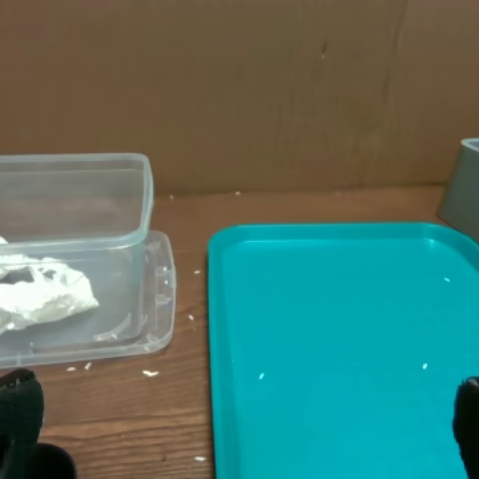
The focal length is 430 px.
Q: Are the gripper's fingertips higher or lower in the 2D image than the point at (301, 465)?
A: higher
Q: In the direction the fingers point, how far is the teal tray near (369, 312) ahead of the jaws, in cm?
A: 25.6 centimeters
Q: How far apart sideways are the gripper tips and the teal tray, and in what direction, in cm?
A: right by 10.9 centimeters
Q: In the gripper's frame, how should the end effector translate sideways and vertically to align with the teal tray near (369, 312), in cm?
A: right by 10.9 centimeters, down by 16.0 centimeters
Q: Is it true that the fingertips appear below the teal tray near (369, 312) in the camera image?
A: yes
